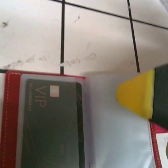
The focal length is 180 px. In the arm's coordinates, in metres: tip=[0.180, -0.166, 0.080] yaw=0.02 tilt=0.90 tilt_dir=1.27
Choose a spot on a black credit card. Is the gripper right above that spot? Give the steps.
Black credit card: pixel (51, 131)
Spot straight below the gripper: (52, 144)
Offset right in the image ≈ -0.002 m
Offset up in the image ≈ 0.011 m
Image right, in the arm's axes = (cos(yaw), sin(yaw)) = (cos(0.02), sin(0.02)) = (1.000, 0.020)
Image up, in the arm's axes = (-sin(yaw), cos(yaw)) = (-0.020, 1.000)
Move = offset right · image right + offset up · image up = -0.002 · (1.000, 0.020) + 0.011 · (-0.020, 1.000) = (-0.002, 0.011) m
Goal = tip + move = (0.180, -0.166) + (-0.002, 0.011) = (0.178, -0.155) m
Length of the move = √((-0.002)² + 0.011²) = 0.011 m
Lined up (within 0.02 m)? 0.011 < 0.02, so yes
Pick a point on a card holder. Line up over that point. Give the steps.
Card holder: pixel (8, 122)
Spot straight below the gripper: (52, 144)
Offset right in the image ≈ -0.038 m
Offset up in the image ≈ 0.018 m
Image right, in the arm's axes = (cos(yaw), sin(yaw)) = (cos(0.02), sin(0.02)) = (1.000, 0.020)
Image up, in the arm's axes = (-sin(yaw), cos(yaw)) = (-0.020, 1.000)
Move = offset right · image right + offset up · image up = -0.038 · (1.000, 0.020) + 0.018 · (-0.020, 1.000) = (-0.038, 0.017) m
Goal = tip + move = (0.180, -0.166) + (-0.038, 0.017) = (0.142, -0.149) m
Length of the move = √((-0.038)² + 0.017²) = 0.042 m
Lined up to begin with (within 0.02 m)? 0.042 ≥ 0.02, so no
